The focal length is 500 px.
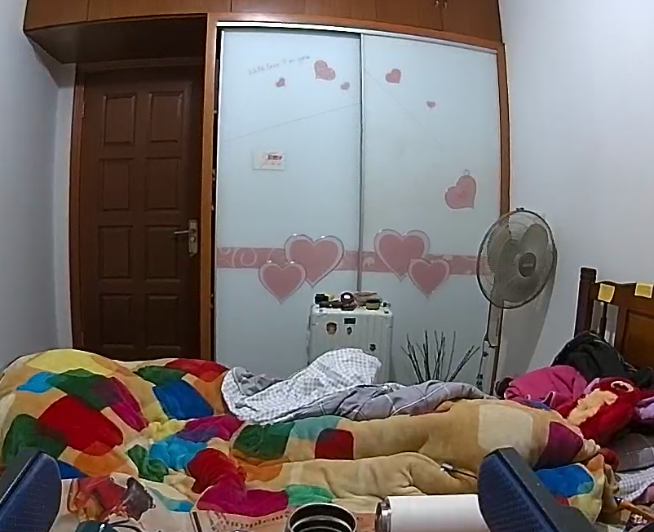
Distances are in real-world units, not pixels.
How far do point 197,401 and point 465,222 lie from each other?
177.9 centimetres

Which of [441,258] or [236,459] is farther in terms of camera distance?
[441,258]

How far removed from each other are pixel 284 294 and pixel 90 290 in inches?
52.14

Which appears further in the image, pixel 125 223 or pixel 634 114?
pixel 125 223

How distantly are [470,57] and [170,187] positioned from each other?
1888 millimetres

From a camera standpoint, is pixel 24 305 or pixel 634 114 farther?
pixel 24 305

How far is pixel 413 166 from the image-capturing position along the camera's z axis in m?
2.480

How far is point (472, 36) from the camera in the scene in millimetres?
2456

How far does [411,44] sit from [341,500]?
2286 mm

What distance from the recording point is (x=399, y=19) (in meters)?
2.388

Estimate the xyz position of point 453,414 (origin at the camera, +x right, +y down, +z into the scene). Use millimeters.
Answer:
(262, 293, 963)

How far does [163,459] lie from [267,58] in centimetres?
201.0

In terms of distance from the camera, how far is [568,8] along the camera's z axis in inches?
71.72

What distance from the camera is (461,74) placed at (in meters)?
2.481

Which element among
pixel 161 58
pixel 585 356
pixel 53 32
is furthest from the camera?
pixel 161 58

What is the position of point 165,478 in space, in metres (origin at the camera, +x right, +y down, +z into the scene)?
(-0.316, 0.420, 0.894)

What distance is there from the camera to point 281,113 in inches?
93.72

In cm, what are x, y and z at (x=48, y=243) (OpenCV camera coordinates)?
(-166.8, -16.4, 269.6)

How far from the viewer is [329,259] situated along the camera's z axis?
8.063 feet

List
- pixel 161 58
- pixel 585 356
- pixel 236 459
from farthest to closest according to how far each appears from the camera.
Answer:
pixel 161 58 > pixel 585 356 > pixel 236 459

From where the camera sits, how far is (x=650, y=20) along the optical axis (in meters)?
1.326

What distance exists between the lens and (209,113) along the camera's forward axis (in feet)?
7.514

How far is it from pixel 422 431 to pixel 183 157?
94.86 inches
